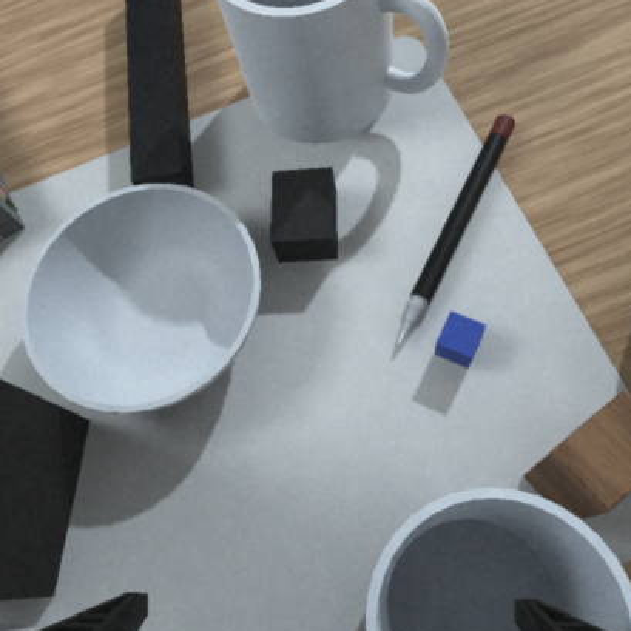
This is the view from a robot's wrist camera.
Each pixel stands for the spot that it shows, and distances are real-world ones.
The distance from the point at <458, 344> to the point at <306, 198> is 10 centimetres.
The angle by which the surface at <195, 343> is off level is 0 deg.
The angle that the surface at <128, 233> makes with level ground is 48 deg.
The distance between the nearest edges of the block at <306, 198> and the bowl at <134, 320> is 1 centimetre.
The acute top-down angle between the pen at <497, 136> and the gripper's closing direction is 64 deg.
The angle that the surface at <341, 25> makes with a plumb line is 0 deg.
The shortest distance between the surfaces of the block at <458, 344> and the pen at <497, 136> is 1 centimetre.
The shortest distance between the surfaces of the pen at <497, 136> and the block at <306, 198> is 4 centimetres.
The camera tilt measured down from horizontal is 67 deg.
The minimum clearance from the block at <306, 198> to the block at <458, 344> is 6 centimetres.
